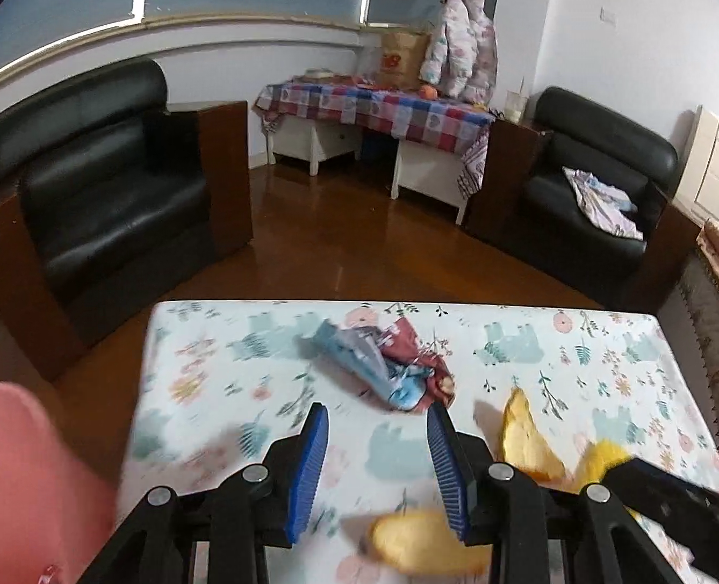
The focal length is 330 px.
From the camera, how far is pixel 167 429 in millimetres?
168

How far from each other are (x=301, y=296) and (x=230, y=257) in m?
0.355

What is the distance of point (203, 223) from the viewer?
3.155 feet

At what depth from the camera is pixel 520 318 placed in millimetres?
262

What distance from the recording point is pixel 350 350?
198 millimetres

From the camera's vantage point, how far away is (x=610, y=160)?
1.174 meters

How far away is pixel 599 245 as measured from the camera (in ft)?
3.153

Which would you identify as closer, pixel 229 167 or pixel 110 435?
pixel 110 435

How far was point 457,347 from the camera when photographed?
0.789ft

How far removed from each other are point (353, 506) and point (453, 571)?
0.215ft

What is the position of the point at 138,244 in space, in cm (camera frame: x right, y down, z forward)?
(-61.1, -14.7, 76.7)

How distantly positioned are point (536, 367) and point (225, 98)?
6.209 feet

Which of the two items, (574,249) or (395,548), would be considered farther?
(574,249)

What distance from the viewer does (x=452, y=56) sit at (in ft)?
4.090

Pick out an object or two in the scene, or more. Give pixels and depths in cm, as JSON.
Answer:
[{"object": "table", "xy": [209, 372], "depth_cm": 20.4}]

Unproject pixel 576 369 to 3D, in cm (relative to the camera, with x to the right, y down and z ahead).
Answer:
(18.5, 6.2, 23.3)

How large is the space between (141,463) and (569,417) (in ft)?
0.965

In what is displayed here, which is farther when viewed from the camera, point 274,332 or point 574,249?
point 574,249
